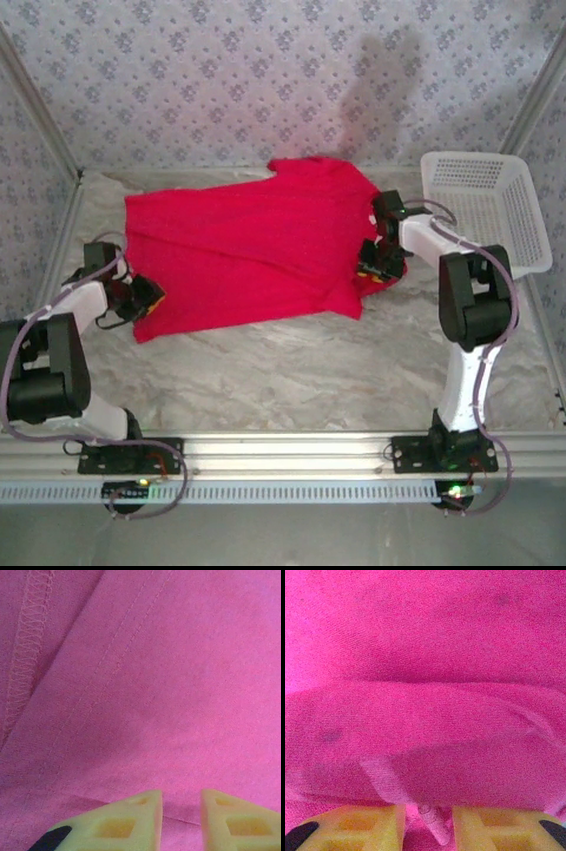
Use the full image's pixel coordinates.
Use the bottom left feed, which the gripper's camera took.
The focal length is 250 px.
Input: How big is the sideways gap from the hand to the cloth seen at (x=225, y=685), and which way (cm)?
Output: About 2.3 cm to the right.
